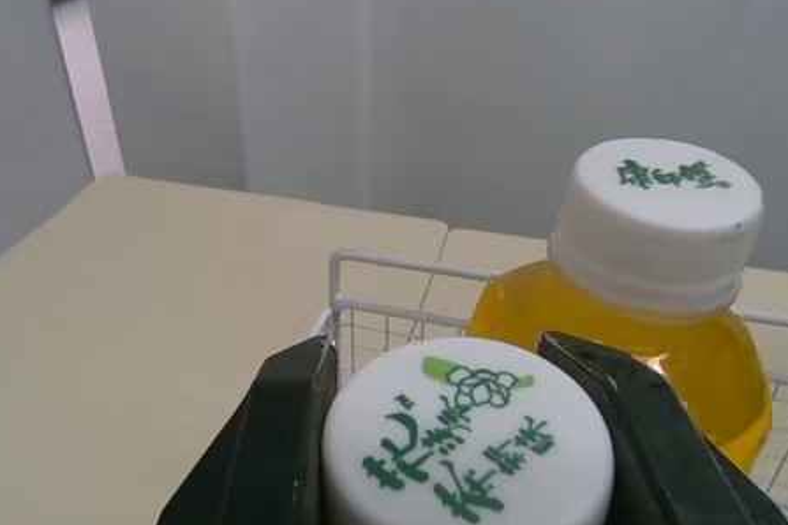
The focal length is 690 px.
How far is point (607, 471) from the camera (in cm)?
6.9
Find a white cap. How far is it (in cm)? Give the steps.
Pixel: (469, 451)
Edge pixels: (327, 499), (609, 499)
Size in pixels = 609 - 327 = 282 px
True size ≈ 2.8 cm
Distance from the camera = focal length × true size / size in pixels = 690 × 2.8 / 282 = 6.9 cm
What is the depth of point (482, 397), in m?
0.077
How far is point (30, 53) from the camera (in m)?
0.784
